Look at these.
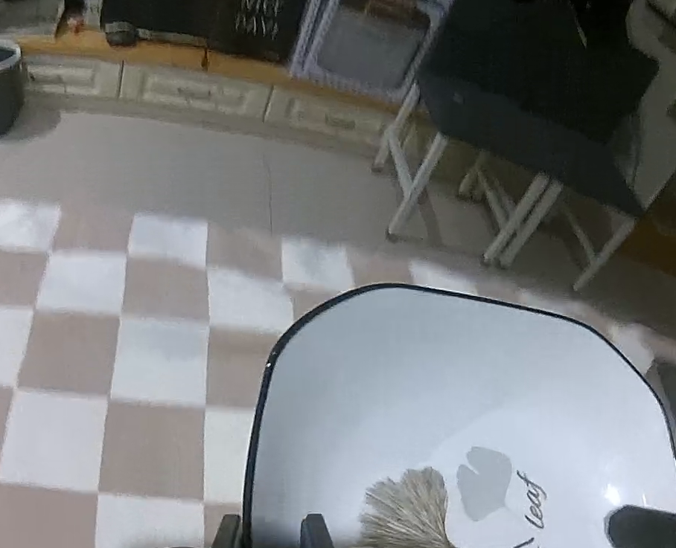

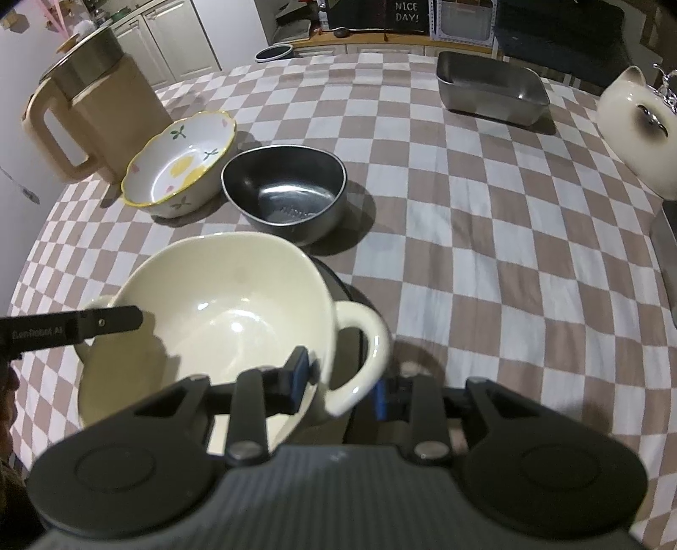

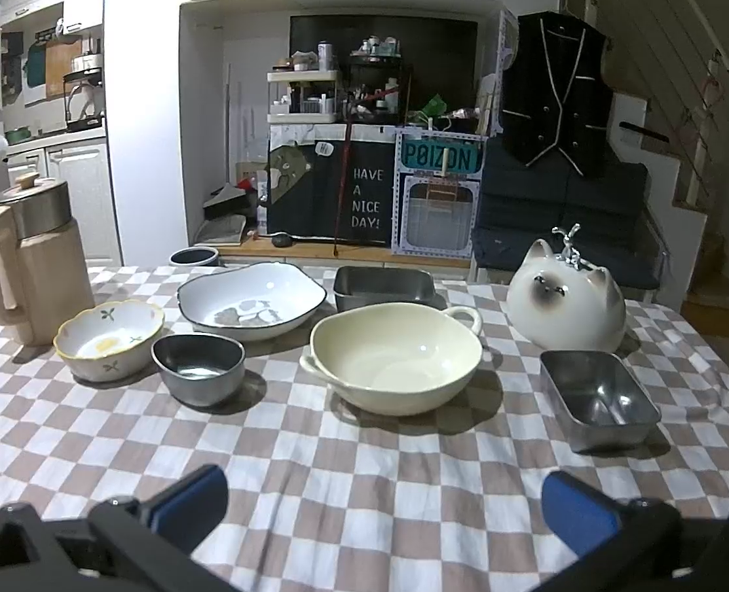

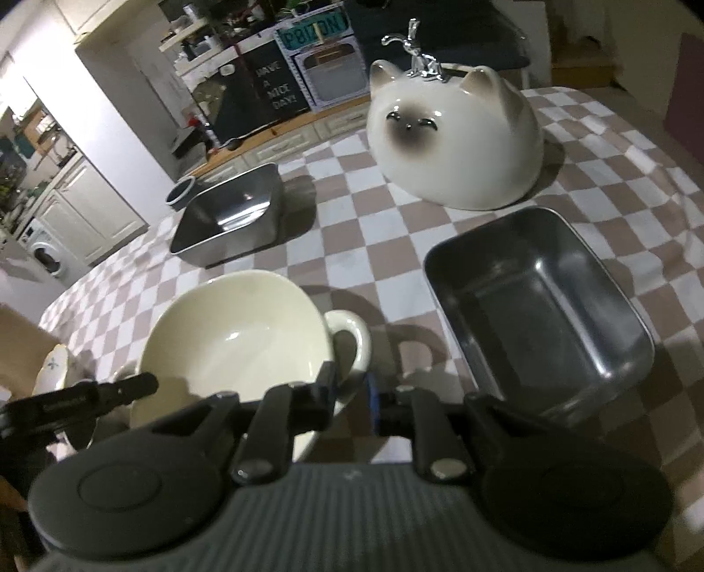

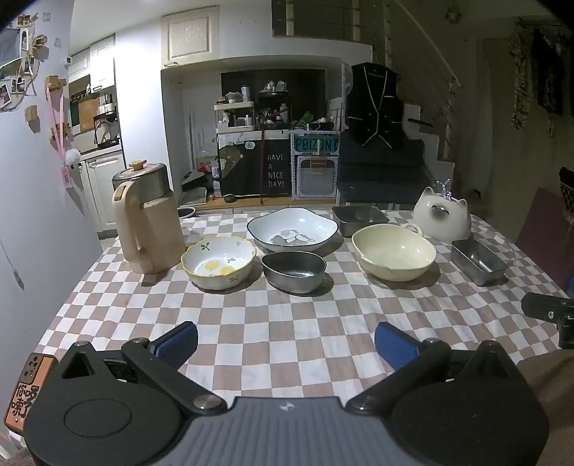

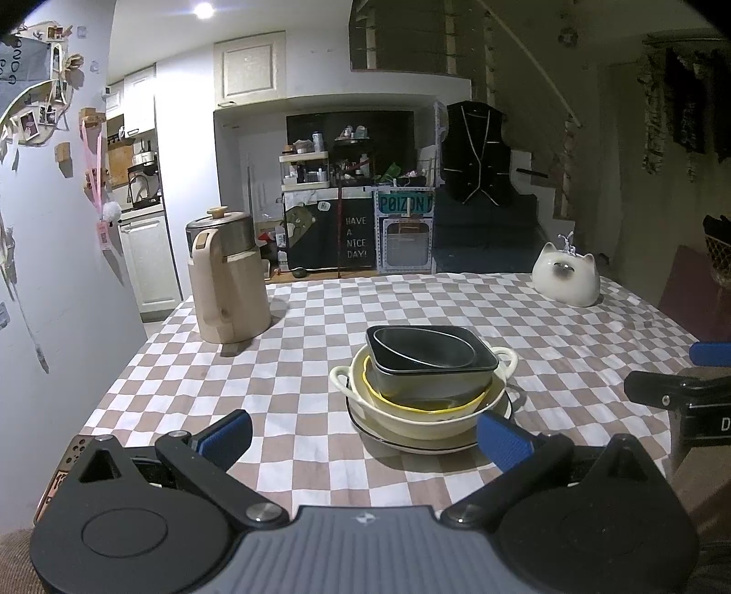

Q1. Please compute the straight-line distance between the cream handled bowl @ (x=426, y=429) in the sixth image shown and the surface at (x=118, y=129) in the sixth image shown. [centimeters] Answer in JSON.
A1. {"answer_cm": 292.3}

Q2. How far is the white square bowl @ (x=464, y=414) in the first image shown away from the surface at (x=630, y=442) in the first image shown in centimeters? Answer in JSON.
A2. {"answer_cm": 7.3}

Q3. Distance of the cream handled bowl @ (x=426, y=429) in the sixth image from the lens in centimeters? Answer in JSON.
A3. {"answer_cm": 32.1}

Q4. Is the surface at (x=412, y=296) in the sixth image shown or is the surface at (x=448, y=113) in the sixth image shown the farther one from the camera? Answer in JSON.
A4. {"answer": "surface at (x=448, y=113) in the sixth image shown"}

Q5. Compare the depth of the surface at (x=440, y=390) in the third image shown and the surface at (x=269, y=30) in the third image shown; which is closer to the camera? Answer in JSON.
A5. {"answer": "surface at (x=440, y=390) in the third image shown"}

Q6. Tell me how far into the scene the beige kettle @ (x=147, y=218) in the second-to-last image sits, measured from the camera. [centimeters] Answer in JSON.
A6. {"answer_cm": 47.5}

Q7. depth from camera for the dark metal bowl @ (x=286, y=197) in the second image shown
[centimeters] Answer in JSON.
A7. {"answer_cm": 28.1}

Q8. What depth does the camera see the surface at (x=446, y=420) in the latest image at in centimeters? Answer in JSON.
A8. {"answer_cm": 33.1}

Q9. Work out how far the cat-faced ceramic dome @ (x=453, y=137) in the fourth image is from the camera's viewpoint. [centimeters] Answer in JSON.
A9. {"answer_cm": 21.9}

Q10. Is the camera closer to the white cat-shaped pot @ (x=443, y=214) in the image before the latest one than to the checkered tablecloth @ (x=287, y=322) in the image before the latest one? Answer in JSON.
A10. {"answer": false}

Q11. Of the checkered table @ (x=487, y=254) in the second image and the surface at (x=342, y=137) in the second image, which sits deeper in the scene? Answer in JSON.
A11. {"answer": "surface at (x=342, y=137) in the second image"}

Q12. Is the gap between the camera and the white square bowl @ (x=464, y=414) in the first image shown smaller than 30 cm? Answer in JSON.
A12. {"answer": true}

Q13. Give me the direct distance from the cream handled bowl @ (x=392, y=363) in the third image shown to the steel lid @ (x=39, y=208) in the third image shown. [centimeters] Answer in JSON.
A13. {"answer_cm": 49.9}

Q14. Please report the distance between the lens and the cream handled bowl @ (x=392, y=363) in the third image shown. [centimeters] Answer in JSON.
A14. {"answer_cm": 55.1}

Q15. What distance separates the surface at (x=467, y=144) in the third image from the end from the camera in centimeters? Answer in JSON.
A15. {"answer_cm": 21.9}

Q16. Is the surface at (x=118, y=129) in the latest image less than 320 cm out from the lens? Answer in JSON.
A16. {"answer": true}

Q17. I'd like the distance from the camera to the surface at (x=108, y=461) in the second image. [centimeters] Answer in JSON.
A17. {"answer_cm": 4.3}

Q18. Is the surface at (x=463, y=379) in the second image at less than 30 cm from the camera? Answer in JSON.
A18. {"answer": true}

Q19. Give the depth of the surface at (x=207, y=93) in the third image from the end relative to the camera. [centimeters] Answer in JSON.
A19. {"answer_cm": 151.8}

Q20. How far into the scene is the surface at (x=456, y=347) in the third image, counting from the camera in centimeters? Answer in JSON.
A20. {"answer_cm": 53.0}

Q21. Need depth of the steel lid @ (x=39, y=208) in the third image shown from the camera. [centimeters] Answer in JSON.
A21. {"answer_cm": 52.8}

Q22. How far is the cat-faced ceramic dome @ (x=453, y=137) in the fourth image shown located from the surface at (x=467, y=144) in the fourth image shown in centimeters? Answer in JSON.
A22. {"answer_cm": 1.2}

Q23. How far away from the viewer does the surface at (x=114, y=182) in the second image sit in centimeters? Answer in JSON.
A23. {"answer_cm": 35.7}

